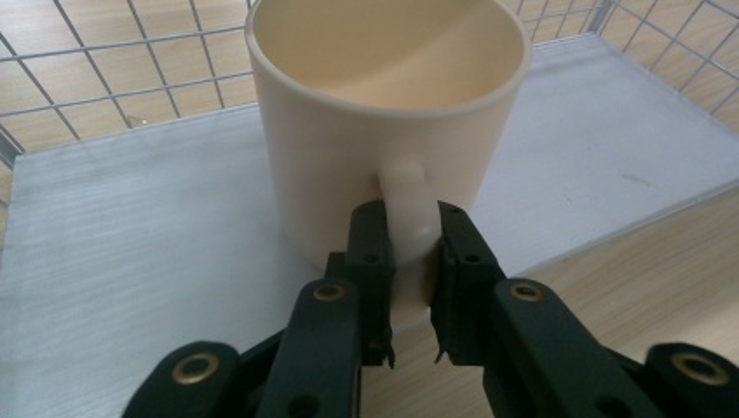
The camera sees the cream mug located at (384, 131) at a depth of 3.4 inches.
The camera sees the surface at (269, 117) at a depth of 4.2 inches.
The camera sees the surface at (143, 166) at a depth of 7.4 inches.
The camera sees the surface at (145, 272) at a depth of 6.1 inches.
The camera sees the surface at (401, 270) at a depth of 3.4 inches.
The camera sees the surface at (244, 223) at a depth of 6.8 inches.
